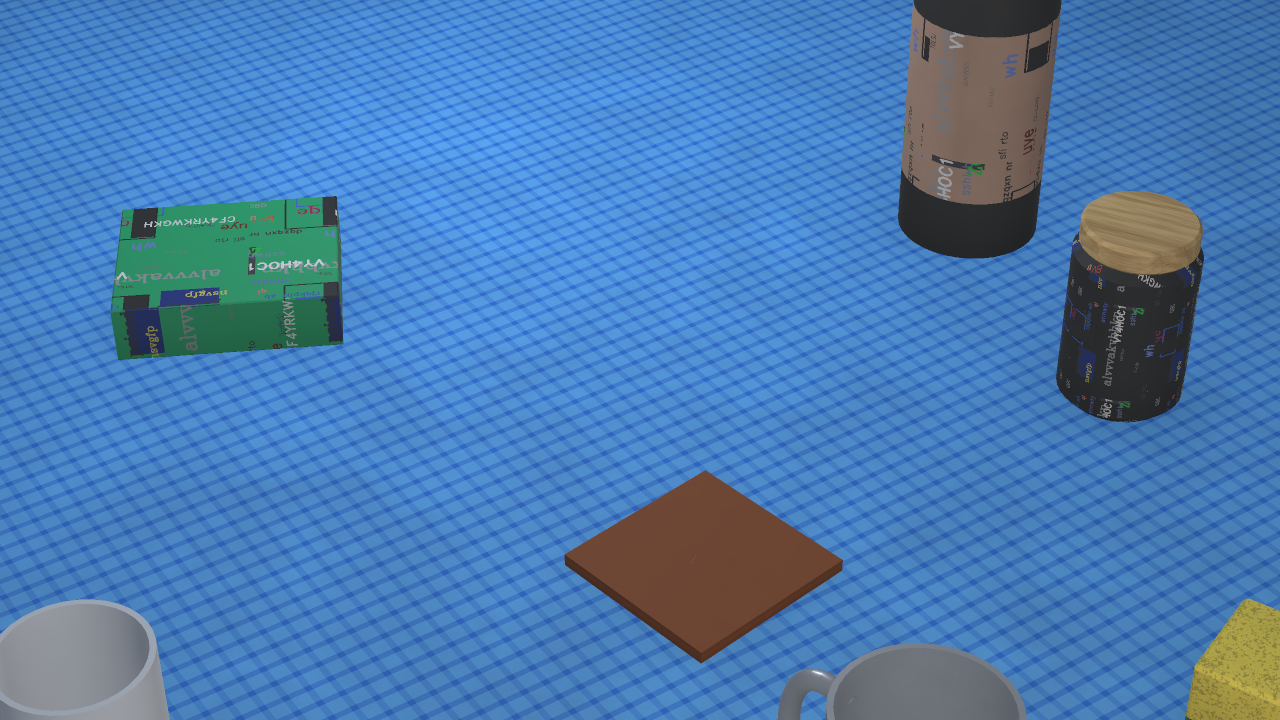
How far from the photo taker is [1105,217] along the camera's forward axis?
1.281 m

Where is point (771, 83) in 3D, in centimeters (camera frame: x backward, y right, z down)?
(-164.0, 9.2, -19.4)

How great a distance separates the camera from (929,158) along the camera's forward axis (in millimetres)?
1431

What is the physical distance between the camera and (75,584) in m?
1.214

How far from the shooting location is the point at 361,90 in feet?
5.362

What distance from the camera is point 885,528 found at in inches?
49.13

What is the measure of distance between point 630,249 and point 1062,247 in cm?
27.2

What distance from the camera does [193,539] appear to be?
1.243m

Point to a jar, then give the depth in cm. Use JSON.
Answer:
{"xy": [1130, 306], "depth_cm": 126.9}

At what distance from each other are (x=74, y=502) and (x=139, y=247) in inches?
7.94

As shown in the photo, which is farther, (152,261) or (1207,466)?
(152,261)

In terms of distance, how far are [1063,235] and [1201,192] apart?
0.110 m

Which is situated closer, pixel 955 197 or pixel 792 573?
pixel 792 573

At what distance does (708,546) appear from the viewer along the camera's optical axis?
1.225m

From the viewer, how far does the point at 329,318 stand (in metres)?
1.374

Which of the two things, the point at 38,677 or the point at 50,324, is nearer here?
the point at 38,677

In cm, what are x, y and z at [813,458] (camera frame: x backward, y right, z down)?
(-129.7, 9.6, 5.5)

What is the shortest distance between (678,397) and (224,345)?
0.889 feet
